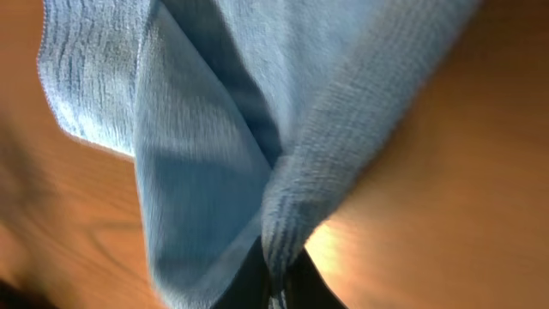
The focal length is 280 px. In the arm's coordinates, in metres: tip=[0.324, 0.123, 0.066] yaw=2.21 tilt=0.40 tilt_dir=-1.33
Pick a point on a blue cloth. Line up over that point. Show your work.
Blue cloth: pixel (249, 93)
Where the gripper would land: (317, 183)
Gap right in the picture ~ -0.045 m
Gap up in the picture ~ 0.048 m
Picture right, in the arm's axes = (cos(yaw), sin(yaw)) = (cos(2.21), sin(2.21)) = (-0.597, 0.803)
Picture up, in the arm's axes = (-sin(yaw), cos(yaw)) = (-0.803, -0.597)
Move = gap right * picture right + gap up * picture up = -0.045 * (-0.597, 0.803) + 0.048 * (-0.803, -0.597) = (-0.012, -0.065) m
New position = tip + move = (0.324, 0.123) + (-0.012, -0.065) = (0.312, 0.058) m
Distance to move = sqrt((-0.012)**2 + (-0.065)**2) = 0.066 m
Lined up already (within 0.02 m)? 0.066 >= 0.02, so no
